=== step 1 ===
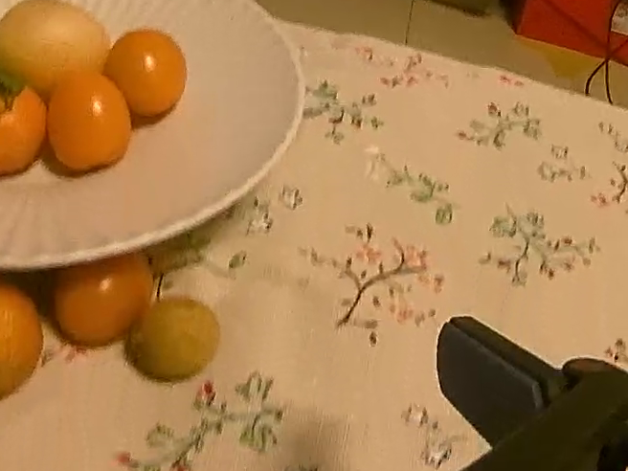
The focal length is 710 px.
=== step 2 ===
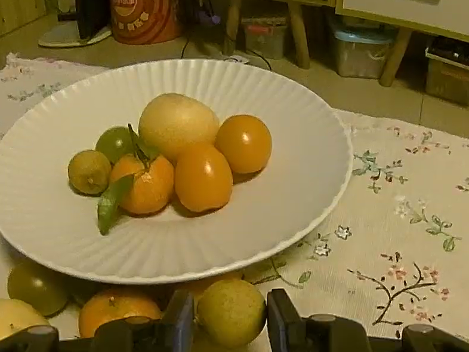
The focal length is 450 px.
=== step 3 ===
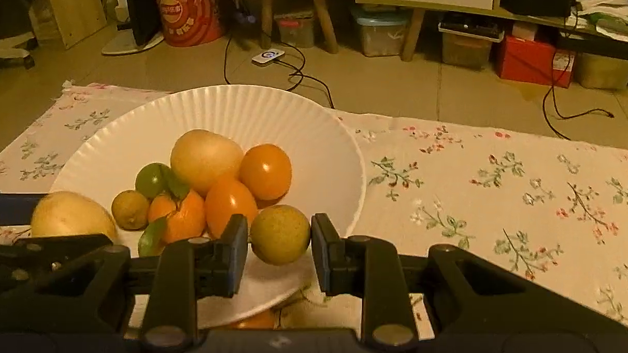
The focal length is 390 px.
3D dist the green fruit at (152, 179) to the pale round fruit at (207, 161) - 1.7 inches
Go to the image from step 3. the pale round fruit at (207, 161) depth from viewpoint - 9.6 inches
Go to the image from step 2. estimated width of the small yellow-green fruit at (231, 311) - 0.9 inches
